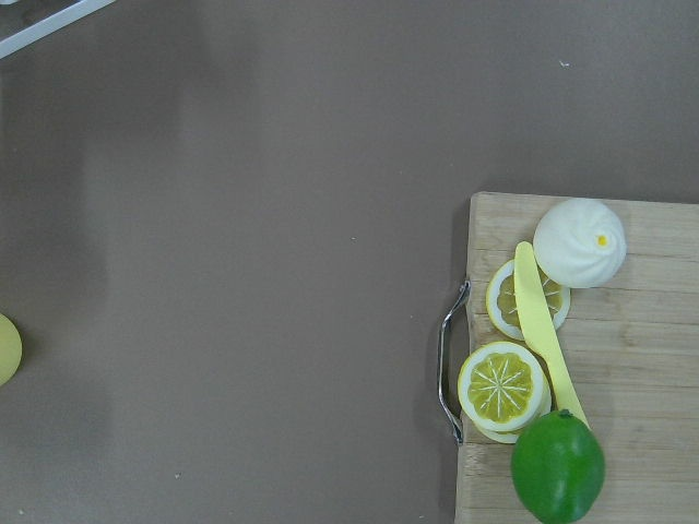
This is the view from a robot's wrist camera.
What is the depth value of point [256, 280]? Round it. roughly 36 centimetres
Work out how far point [128, 275] is from the camera's viewpoint. Round it. roughly 35 centimetres
How far away does point [2, 221] sit from the point where this was shot? Round it. roughly 35 centimetres
